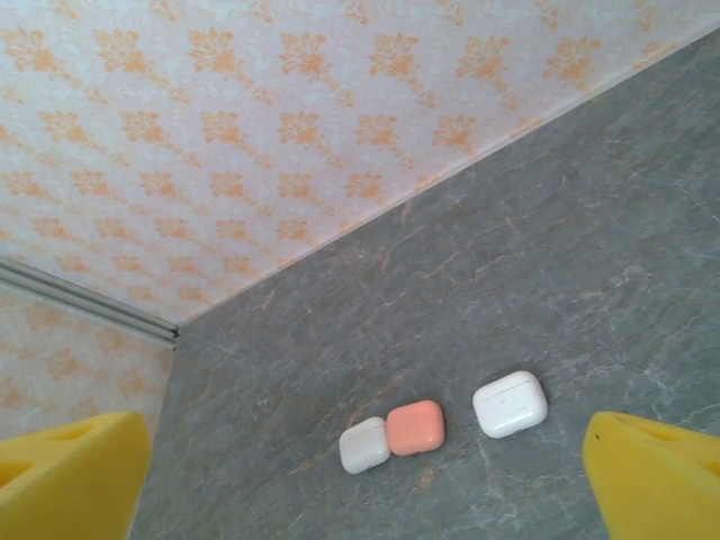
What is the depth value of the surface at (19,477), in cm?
about 6.4 centimeters

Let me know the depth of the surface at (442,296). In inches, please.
about 19.0 inches

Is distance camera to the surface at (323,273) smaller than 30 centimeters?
no

